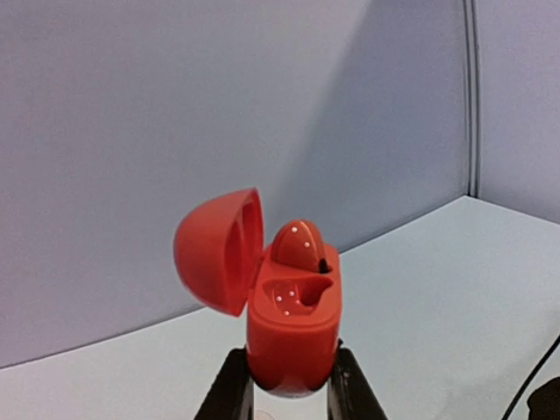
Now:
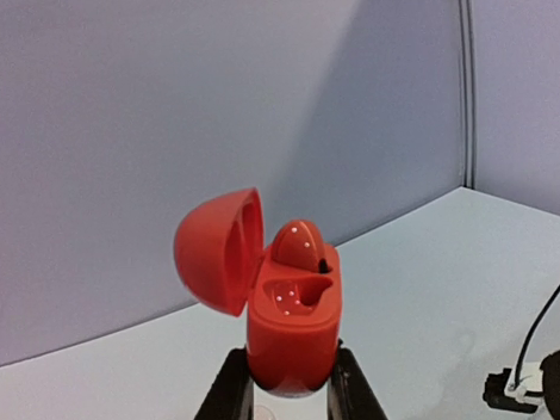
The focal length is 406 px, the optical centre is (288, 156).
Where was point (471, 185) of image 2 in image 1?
[474, 194]
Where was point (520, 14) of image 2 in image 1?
[525, 23]
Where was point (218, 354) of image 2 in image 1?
[219, 356]
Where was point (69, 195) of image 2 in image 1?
[74, 198]
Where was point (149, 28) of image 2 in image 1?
[156, 33]
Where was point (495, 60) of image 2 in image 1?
[500, 68]
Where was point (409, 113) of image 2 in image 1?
[414, 121]
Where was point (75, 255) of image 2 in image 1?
[79, 259]
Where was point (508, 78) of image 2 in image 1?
[512, 86]
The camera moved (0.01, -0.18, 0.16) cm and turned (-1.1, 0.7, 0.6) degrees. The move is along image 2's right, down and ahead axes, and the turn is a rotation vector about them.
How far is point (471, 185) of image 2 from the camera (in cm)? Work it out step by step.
Same point in image 1: (474, 194)
Lens distortion: too large to triangulate
Depth by eye ~ 102.3 cm
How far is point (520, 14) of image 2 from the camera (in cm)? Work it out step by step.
Same point in image 1: (525, 23)
Lens distortion: too large to triangulate
Depth by eye ~ 78.4 cm
